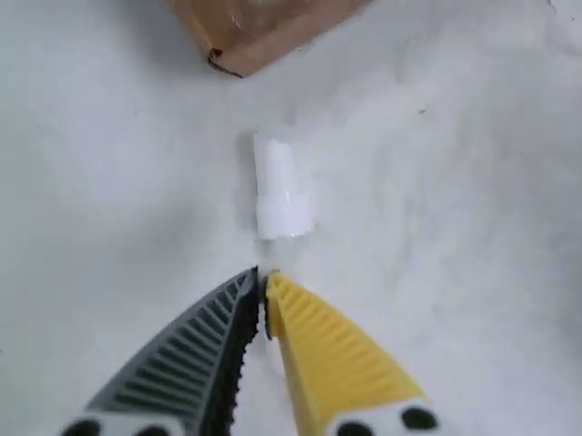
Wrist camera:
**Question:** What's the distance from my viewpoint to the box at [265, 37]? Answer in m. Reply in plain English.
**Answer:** It's about 0.15 metres away.

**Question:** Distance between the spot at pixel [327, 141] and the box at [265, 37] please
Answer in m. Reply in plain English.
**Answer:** I'd say 0.05 metres.

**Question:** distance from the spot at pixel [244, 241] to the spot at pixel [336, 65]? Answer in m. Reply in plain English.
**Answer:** My estimate is 0.09 metres.

